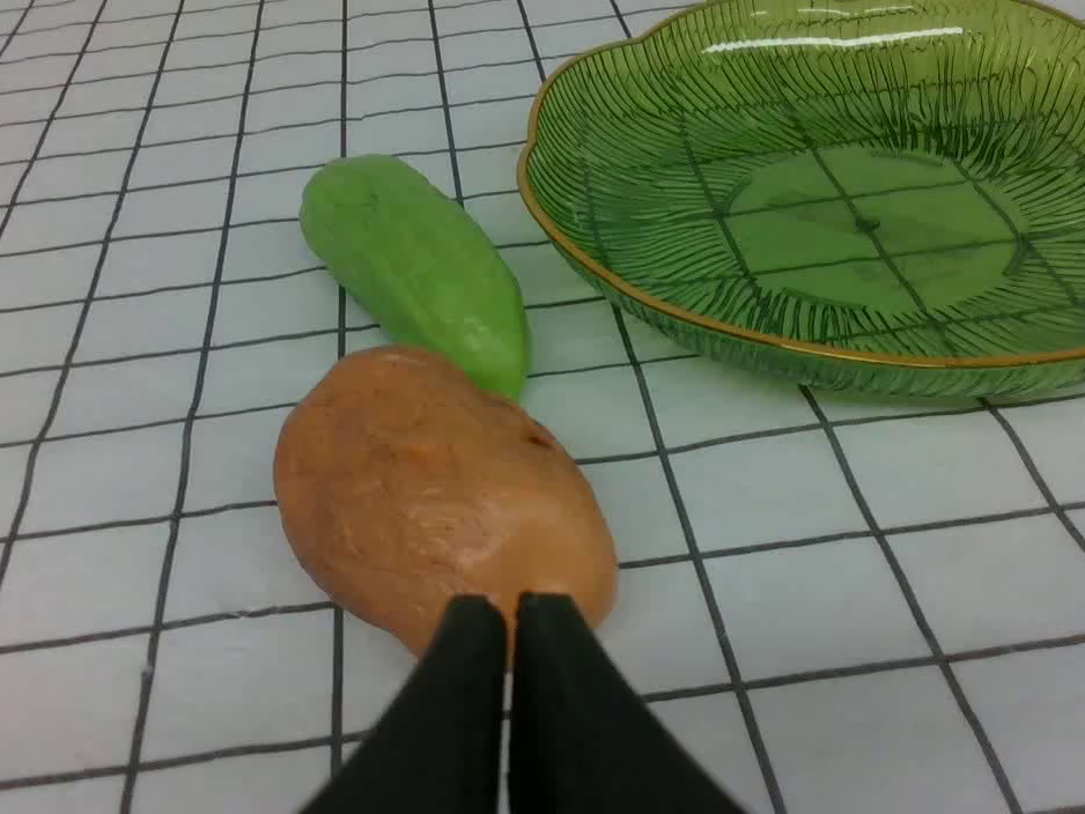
Scanning sideways across the image, starting from which edge, left or right, would the green plate at (880, 185) turn up sooner?
right

To get the green plate at (880, 185) out of the picture by the longest sideways route, do I slide it left or right?
left

